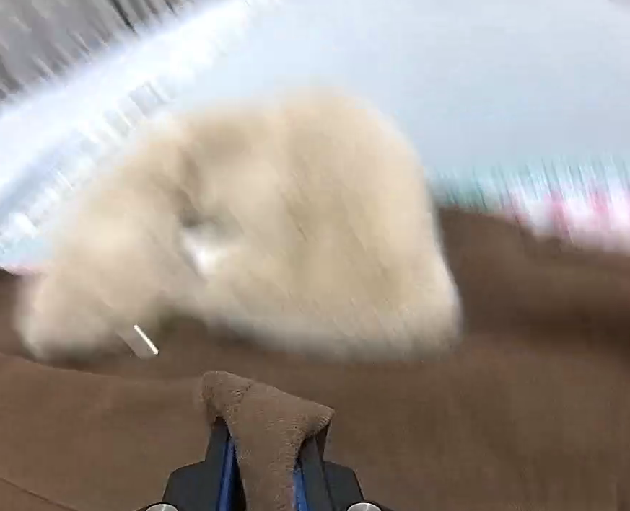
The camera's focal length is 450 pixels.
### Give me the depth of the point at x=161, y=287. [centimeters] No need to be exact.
~22 cm

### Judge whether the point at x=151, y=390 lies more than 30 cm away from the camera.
no

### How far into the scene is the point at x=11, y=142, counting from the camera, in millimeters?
~690 mm

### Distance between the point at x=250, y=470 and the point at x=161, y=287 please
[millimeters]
~141 mm

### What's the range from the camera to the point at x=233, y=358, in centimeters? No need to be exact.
~19 cm

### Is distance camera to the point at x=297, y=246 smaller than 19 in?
yes

